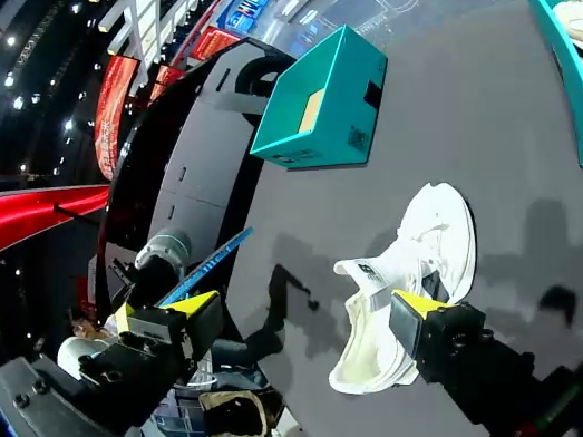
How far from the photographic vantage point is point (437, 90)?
31.7 cm

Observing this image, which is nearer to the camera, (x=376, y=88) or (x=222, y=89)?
(x=376, y=88)

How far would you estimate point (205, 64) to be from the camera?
2.19m

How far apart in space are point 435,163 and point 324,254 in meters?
0.29

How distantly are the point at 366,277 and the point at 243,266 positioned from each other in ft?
2.54

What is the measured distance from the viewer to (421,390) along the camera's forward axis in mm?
225

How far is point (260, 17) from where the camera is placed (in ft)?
15.88

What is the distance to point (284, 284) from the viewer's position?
0.61 metres

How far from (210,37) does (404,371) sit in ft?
24.92

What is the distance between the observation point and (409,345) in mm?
79

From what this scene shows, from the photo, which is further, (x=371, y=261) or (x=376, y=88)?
(x=376, y=88)

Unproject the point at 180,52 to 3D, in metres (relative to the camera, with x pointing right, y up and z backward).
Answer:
(-3.208, 4.547, -4.854)

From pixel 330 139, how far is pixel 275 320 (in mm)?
478

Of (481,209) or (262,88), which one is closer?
(481,209)

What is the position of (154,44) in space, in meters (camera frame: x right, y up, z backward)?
(-3.986, 4.824, -4.441)

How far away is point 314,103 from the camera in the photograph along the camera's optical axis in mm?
713

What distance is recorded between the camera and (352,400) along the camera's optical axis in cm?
31.5
